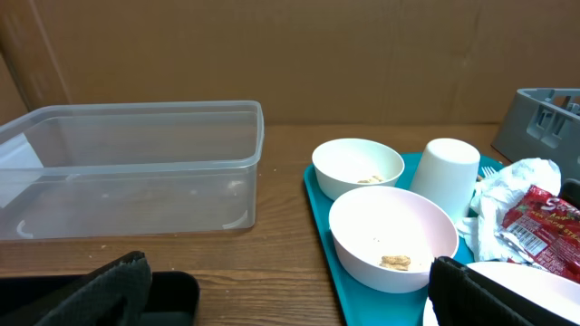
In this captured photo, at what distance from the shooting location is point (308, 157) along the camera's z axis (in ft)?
1.641

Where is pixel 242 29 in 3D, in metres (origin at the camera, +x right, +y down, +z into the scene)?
(-0.088, -0.241, 0.523)

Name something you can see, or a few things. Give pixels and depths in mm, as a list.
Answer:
- tub (136, 167): 279 mm
- brown cardboard wall (290, 54): 546 mm

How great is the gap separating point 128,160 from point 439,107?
1.951 ft

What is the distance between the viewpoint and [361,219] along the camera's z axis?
0.325 m

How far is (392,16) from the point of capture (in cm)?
51.7

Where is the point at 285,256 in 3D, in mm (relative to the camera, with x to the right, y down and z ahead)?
(-7, 99, 314)

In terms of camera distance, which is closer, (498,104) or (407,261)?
(407,261)

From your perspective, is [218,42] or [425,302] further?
[218,42]

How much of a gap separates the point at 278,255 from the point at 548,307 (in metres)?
0.246

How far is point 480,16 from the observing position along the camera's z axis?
0.520 metres

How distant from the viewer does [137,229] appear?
1.089ft

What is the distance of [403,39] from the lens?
1.761 ft

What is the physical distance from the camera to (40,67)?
0.553 m

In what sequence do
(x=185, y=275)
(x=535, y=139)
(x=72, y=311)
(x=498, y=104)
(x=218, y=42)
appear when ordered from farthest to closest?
(x=498, y=104), (x=218, y=42), (x=535, y=139), (x=185, y=275), (x=72, y=311)

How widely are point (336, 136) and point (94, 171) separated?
1.334 feet

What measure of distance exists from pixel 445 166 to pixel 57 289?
0.389m

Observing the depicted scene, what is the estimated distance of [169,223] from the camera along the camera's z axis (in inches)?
12.96
